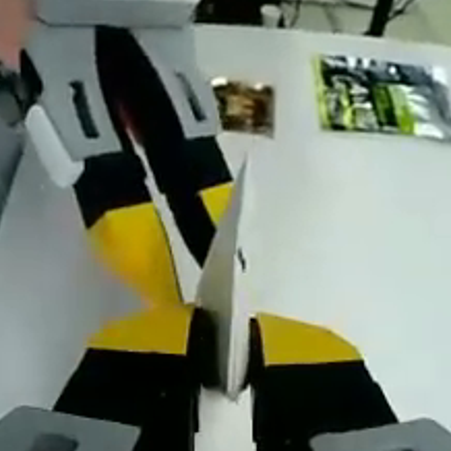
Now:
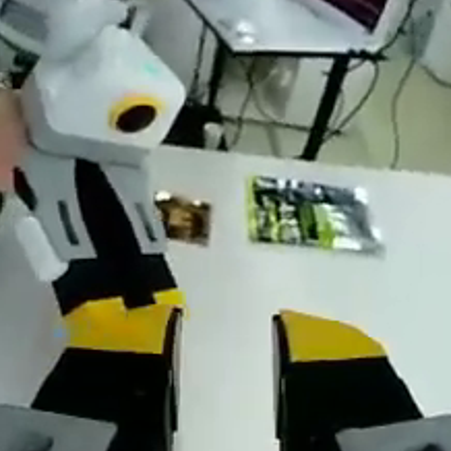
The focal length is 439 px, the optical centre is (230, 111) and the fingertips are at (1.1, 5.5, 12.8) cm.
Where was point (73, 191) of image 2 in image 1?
[92, 68]
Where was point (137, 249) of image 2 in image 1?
[180, 132]
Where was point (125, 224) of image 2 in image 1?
[163, 101]
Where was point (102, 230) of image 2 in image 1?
[131, 113]
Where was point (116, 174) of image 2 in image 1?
[151, 40]
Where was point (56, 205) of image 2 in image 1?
[69, 88]
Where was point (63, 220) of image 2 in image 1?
[77, 106]
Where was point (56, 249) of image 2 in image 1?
[68, 145]
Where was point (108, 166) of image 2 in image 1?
[141, 31]
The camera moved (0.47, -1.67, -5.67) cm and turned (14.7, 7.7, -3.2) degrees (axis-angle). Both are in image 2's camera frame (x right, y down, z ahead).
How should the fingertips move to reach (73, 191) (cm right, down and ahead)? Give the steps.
Match in image 1: (92, 68)
Lens distortion: too large to triangulate
Depth ~ 23.4 cm
Right of the camera ~ -8.9 cm
Down from the camera ~ 4.5 cm
From the fingertips = (right, down, depth) - fingertips = (-8.9, 4.5, 23.4) - (1.1, 5.5, 12.8) = (-10.0, -1.0, 10.6) cm
Between the fingers? no
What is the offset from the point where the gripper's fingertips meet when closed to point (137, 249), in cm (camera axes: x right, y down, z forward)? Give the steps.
Match in image 1: (180, 132)
Lens distortion: too large to triangulate
Depth ~ 24.0 cm
Right of the camera ~ -5.4 cm
Down from the camera ~ 7.9 cm
From the fingertips = (right, down, depth) - fingertips = (-5.4, 7.9, 24.0) - (1.1, 5.5, 12.8) = (-6.5, 2.4, 11.2) cm
Between the fingers? no
